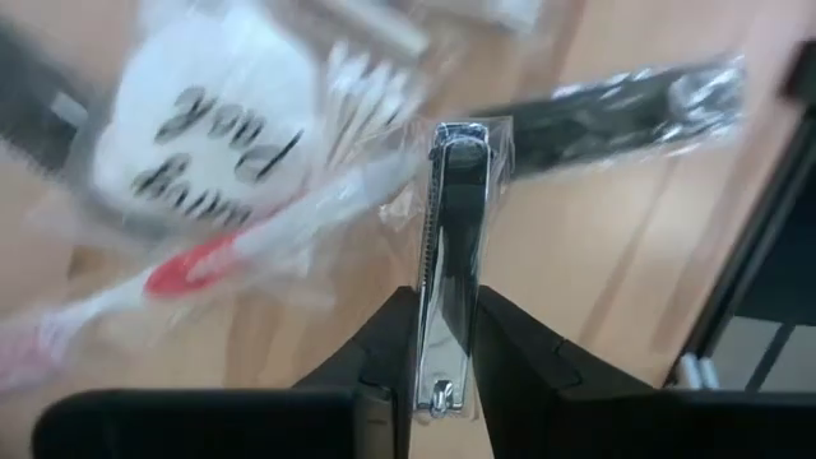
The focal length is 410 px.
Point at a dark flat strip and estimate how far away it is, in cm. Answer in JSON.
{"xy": [612, 107], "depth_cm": 16.6}
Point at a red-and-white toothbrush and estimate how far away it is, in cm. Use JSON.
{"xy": [193, 273], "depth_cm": 14.2}
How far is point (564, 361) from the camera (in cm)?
6.6
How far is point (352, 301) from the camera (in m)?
0.166
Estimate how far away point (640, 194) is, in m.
0.183
